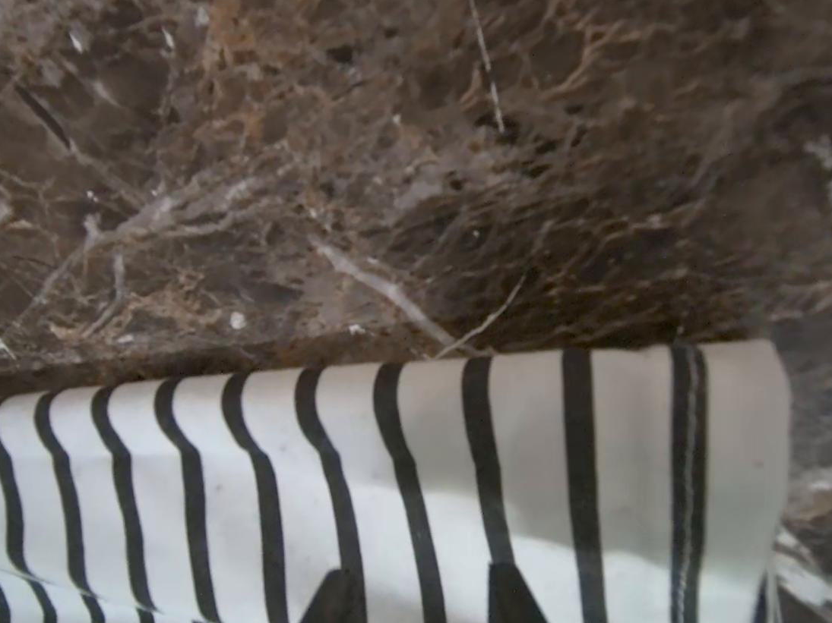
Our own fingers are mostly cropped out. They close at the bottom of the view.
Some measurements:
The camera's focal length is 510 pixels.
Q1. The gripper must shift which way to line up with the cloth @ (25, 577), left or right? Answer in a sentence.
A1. To bring the tool in line with the cloth, nudge it left.

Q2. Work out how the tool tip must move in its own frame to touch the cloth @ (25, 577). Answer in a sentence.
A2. Measured from the fingertips in the end effector's frame, the cloth @ (25, 577) lies 0.109 m to the left, 0.036 m down and 0.030 m forward.

